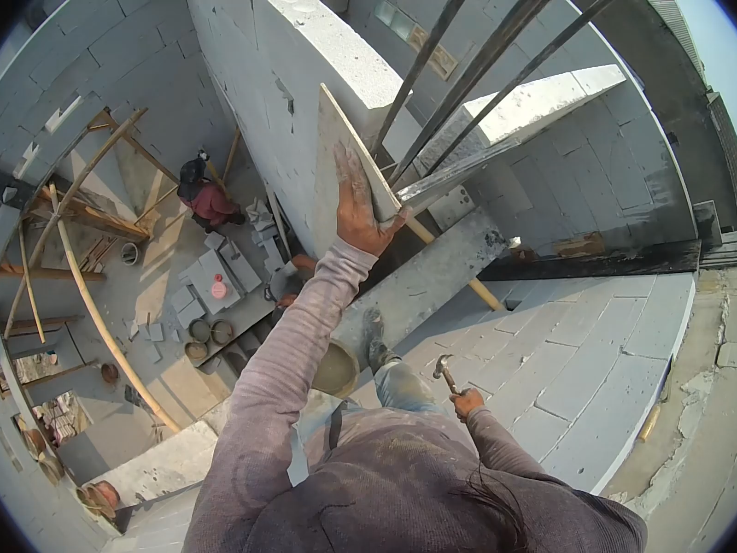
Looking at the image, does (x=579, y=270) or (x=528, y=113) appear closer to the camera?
(x=528, y=113)

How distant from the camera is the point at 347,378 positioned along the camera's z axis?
1278 mm

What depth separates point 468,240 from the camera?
1543 mm

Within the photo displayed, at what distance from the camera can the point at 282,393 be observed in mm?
345

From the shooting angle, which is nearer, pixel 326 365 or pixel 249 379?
pixel 249 379

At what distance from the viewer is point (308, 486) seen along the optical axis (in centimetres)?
24.4

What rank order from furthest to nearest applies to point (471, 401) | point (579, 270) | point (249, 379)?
point (579, 270) → point (471, 401) → point (249, 379)

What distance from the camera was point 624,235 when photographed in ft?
3.431

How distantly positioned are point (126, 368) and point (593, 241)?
284.5cm

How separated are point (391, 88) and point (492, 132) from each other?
0.160 m

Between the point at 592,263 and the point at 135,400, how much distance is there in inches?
205.67

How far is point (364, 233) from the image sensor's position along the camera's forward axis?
37.4cm

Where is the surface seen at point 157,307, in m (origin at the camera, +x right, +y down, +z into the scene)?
(-2.607, 0.390, 2.783)

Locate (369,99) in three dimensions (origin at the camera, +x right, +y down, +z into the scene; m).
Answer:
(0.000, -0.217, 0.300)

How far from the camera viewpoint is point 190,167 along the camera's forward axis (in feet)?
5.612

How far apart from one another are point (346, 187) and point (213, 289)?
2.369 metres

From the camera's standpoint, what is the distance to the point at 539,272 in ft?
5.345

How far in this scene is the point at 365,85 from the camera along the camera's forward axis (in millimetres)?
301

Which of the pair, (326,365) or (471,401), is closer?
(471,401)

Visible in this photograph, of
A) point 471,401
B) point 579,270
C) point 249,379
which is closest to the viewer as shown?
point 249,379

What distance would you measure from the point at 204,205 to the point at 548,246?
2.606m

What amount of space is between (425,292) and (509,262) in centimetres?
93.0

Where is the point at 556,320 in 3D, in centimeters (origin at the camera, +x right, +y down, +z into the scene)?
(87.7, 21.1, 110.4)
